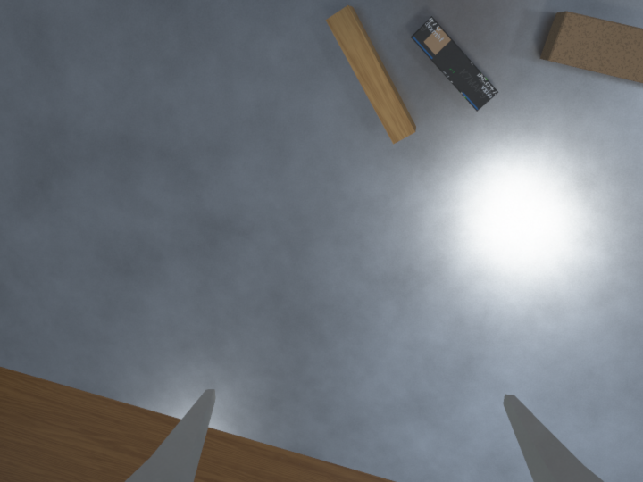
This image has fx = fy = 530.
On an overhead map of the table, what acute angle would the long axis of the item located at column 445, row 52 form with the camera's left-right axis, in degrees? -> 45
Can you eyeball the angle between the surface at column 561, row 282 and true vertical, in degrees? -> 90
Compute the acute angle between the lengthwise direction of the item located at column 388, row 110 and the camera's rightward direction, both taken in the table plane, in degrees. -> 59
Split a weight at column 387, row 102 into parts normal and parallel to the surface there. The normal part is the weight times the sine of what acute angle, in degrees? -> 90
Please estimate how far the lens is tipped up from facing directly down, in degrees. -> 24
